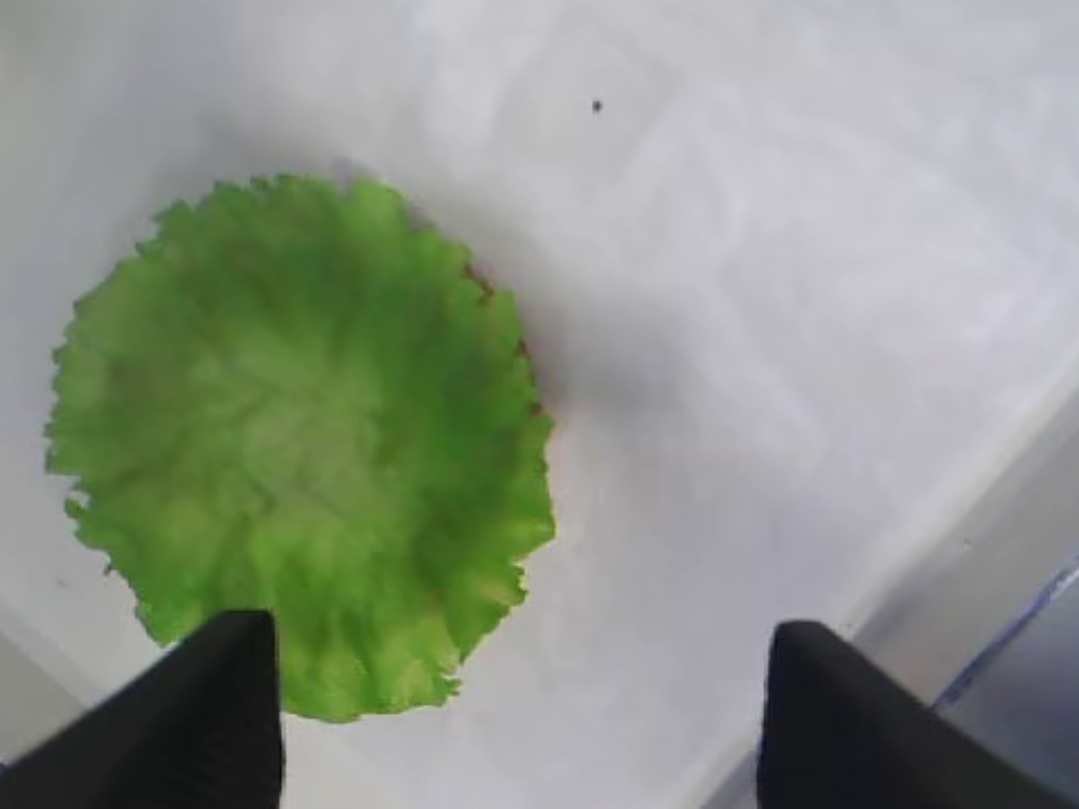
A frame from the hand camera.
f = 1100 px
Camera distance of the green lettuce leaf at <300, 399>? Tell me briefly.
Looks like 24cm.
